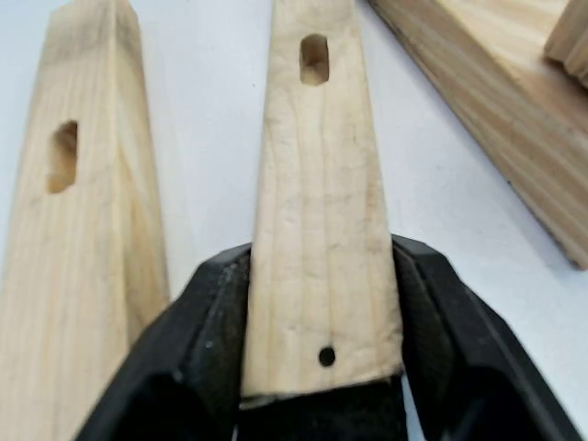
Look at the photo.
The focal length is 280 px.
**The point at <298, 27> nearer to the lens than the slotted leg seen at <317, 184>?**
no

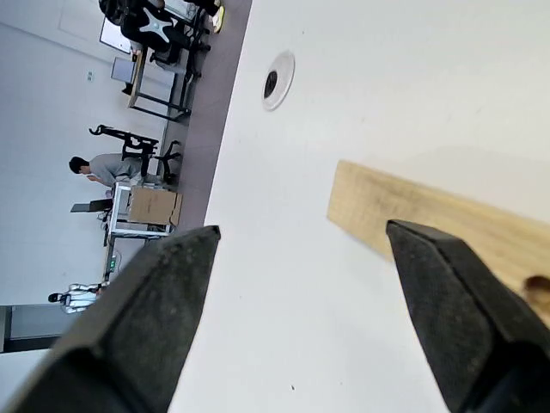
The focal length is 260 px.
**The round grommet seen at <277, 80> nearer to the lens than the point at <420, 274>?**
no

